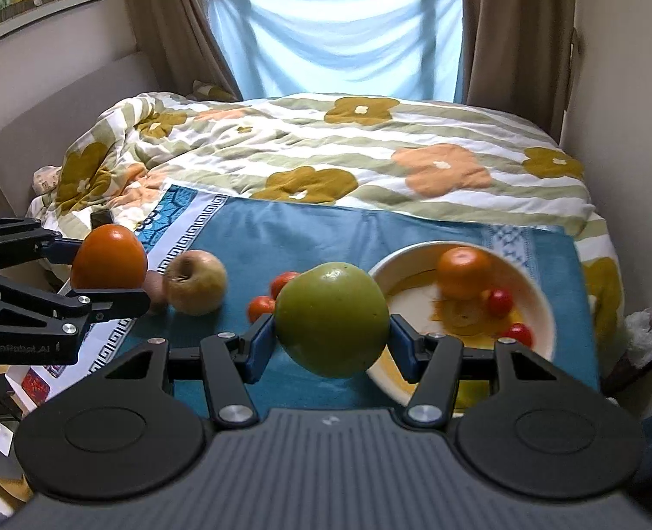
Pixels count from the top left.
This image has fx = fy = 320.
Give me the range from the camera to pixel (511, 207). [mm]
707 mm
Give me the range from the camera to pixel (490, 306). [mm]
299 mm
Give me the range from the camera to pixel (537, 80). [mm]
1021 mm
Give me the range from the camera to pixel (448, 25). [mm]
1118 mm
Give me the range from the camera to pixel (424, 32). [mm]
1179 mm
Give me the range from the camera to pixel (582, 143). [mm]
918 mm
